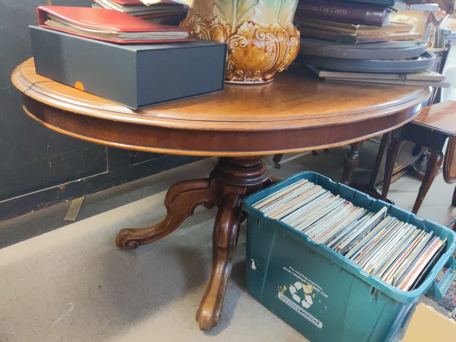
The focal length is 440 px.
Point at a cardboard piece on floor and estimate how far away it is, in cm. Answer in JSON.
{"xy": [74, 209], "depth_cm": 181.4}
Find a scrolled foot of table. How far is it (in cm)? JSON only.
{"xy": [220, 261], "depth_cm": 132.8}
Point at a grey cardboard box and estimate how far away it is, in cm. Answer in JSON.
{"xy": [130, 67], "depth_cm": 80.0}
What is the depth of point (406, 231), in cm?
124.3
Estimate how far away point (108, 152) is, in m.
1.920
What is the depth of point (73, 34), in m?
0.899
